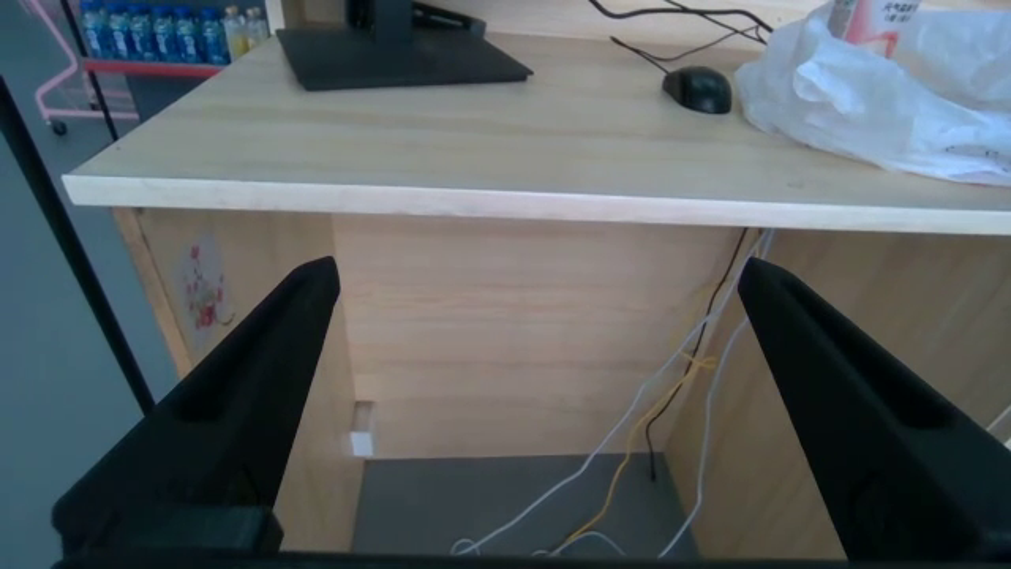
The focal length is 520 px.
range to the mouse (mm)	491
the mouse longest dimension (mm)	66
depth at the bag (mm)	358
